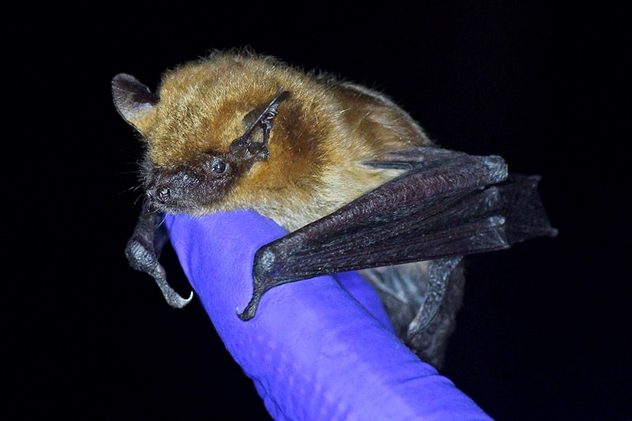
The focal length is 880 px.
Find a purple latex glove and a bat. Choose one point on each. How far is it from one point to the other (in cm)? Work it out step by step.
Purple latex glove: at (309, 332), depth ≈ 10.9 cm
Bat: at (321, 183), depth ≈ 12.6 cm
Gap in the image plane ≈ 1.9 cm
Depth gap = 12.6 - 10.9 = 1.7 cm
Distance = √(gap in the image plane² + depth gap²) = √(1.9² + 1.7²) = 2.5 cm
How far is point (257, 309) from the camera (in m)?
0.112
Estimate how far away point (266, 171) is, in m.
0.121
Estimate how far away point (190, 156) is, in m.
0.116
